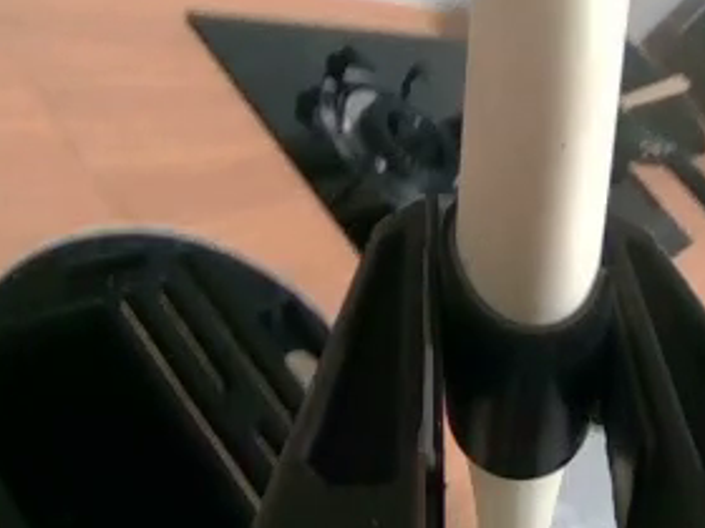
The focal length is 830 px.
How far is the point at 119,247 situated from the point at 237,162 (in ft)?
1.17

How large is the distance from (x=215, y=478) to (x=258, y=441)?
17 mm

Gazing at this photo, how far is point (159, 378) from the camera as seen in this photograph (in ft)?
0.82

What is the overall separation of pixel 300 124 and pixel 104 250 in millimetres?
438

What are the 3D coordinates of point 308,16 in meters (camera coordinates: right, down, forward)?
(-0.040, -0.238, 0.795)

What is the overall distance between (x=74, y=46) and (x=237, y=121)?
12.4cm

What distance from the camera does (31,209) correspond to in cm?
48.8

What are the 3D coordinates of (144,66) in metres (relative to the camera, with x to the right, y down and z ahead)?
(-0.148, -0.144, 0.617)

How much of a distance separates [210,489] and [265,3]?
2.004 ft

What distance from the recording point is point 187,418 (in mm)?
249

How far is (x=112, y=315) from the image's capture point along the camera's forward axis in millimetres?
254

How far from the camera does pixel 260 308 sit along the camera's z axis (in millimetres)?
288

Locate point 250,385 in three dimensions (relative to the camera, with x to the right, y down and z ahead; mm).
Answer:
(-31, 39, 265)

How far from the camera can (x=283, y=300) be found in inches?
11.64

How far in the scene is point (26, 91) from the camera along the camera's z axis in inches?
21.09

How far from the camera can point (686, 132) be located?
936mm

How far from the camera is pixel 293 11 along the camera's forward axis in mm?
788
